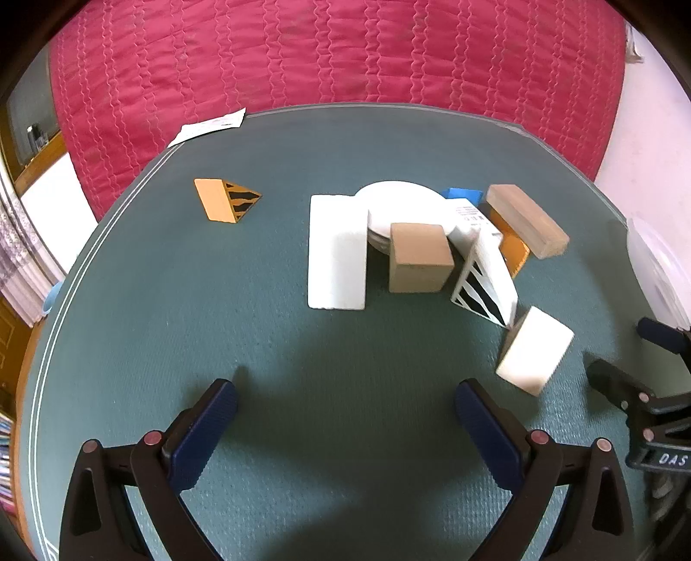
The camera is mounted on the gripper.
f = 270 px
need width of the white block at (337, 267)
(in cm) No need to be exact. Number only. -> 3
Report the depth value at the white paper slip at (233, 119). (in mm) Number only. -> 374
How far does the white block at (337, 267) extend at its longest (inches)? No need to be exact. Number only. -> 2
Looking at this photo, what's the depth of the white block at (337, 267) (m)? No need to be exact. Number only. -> 0.13
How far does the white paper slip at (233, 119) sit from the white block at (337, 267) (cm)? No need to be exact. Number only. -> 45
